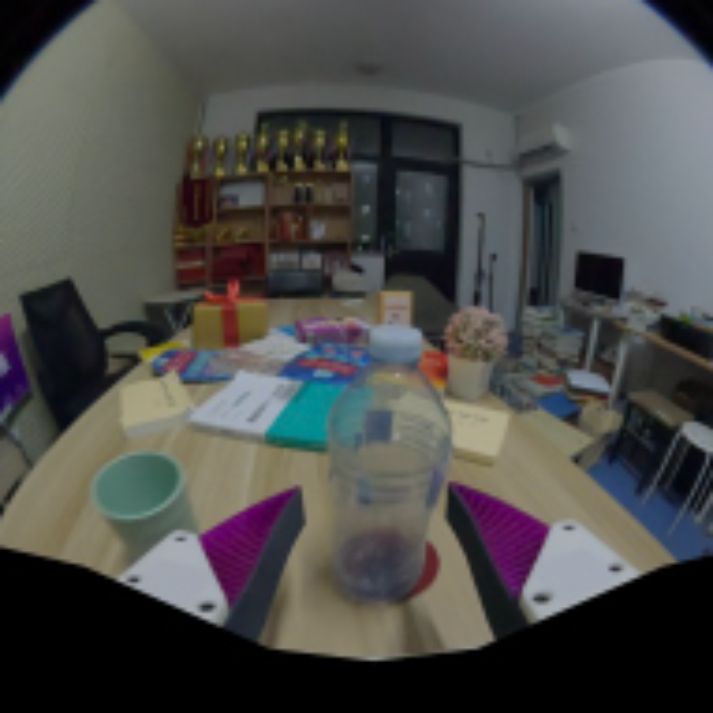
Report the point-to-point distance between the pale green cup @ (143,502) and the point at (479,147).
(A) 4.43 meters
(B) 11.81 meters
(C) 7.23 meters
(A)
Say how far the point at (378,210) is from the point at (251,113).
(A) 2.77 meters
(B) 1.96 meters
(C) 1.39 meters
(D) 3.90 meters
(B)
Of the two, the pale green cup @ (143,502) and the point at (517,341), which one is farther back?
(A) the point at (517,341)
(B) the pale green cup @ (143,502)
(A)
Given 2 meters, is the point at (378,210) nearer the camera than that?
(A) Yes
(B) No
(B)
